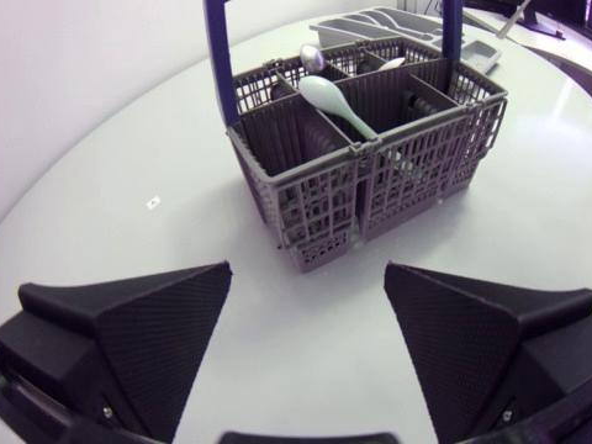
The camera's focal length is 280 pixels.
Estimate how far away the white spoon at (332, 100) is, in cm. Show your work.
Actual span ≈ 5.8 cm
Edges: (300, 79), (365, 122)
Apparent span = √((365 − 300)² + (122 − 79)²) = 78 px
Distance = focal length × actual span / apparent span = 280 × 5.8 / 78 = 20.8 cm
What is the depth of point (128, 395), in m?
0.040
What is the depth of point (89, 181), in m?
0.358
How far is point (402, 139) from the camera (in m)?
0.168
